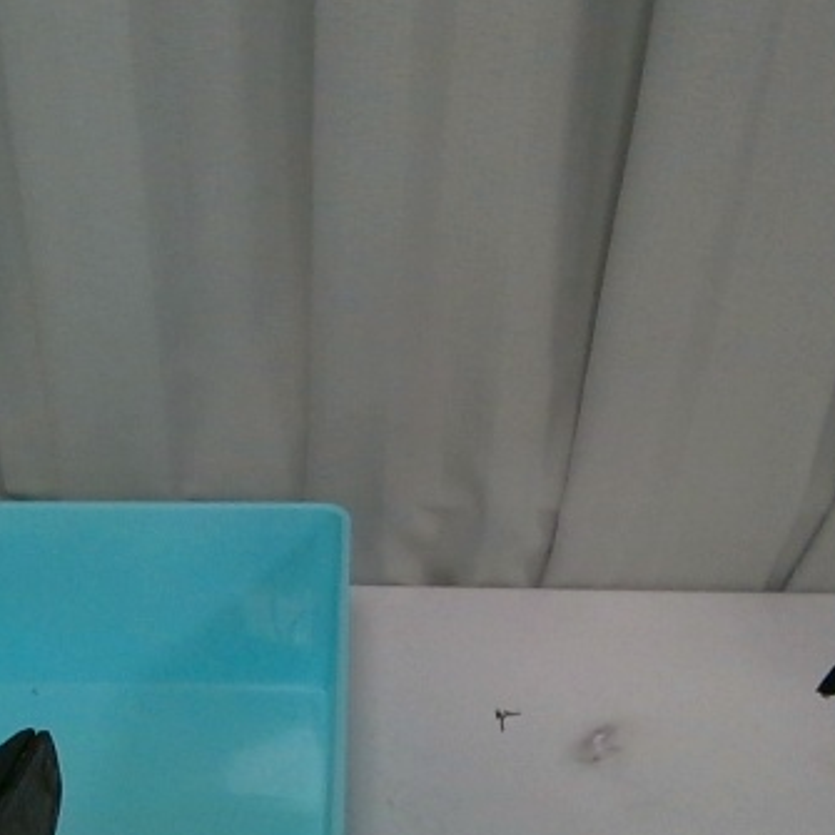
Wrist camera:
Is the turquoise plastic box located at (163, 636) leftward or rightward of the gripper? Reply in plain English.
It's left for the turquoise plastic box.

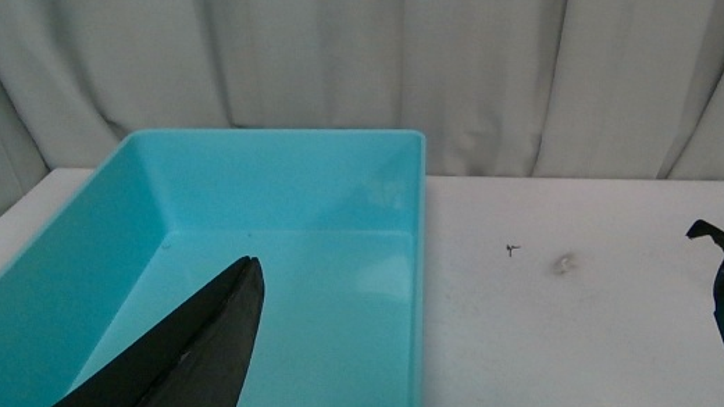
Is the turquoise plastic box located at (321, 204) leftward or rightward of the gripper? Reply in plain English.
It's left for the turquoise plastic box.

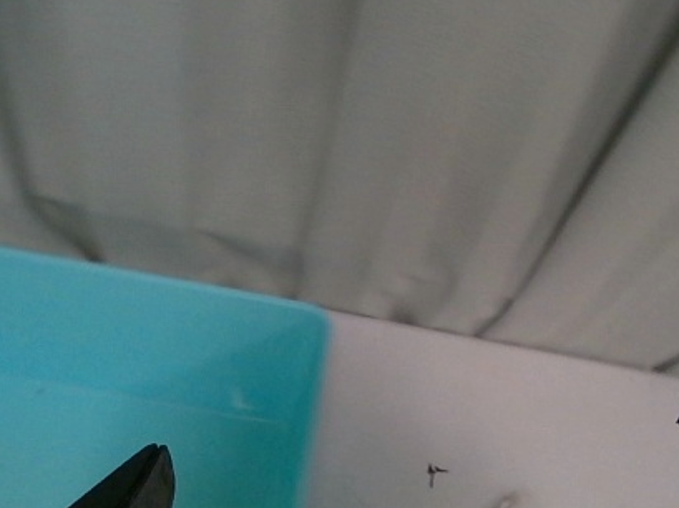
Is the turquoise plastic box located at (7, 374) leftward or rightward of the gripper? Reply in plain English.
It's left for the turquoise plastic box.

